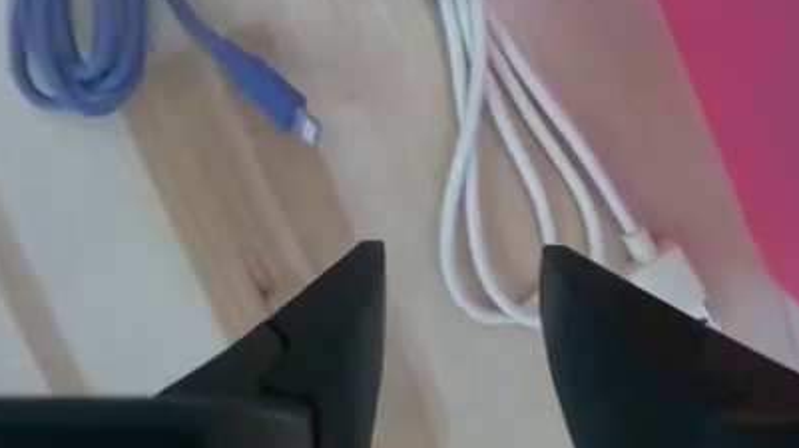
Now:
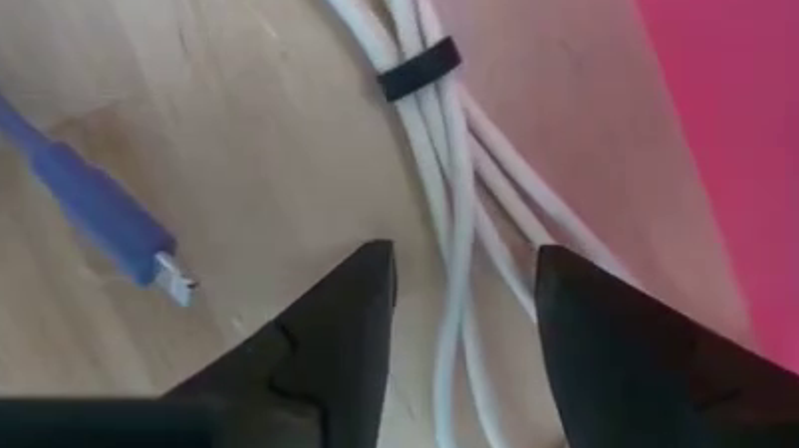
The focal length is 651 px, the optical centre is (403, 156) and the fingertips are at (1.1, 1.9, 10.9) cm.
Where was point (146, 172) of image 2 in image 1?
[286, 60]
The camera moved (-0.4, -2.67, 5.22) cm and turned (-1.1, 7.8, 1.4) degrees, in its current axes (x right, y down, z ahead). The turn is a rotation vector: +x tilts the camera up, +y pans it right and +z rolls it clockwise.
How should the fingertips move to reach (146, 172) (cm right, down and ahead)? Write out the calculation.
In image 1: (286, 60)
Lens distortion: small
Without the rotation = (286, 60) rotated by (1.1, -7.8, -1.4) degrees = (189, 48)
Shift in y = 48 - 172 = -124 px
Pixels from centre = 48 - 156 = -108 px
Depth = (focal length · move down - pixels from centre · move ahead) / shift = (651 · (-2.67) - (-108) · 5.22) / (-124) = (-1738.17 - (-563.76)) / (-124) = -1174.41 / (-124) = 9.5 cm
Right of the camera = (x - centre x) · depth / focal length = (146 - 403) · 9.5 / 651 = -3.8 cm
Down from the camera = (y - centre y) · depth / focal length = (172 - 156) · 9.5 / 651 = 0.2 cm
Offset = (right, down, depth) - fingertips = (-3.8, 0.2, 9.5) - (1.1, 1.9, 10.9) = (-4.9, -1.7, -1.4) cm
Would the fingertips close on that exact spot? no
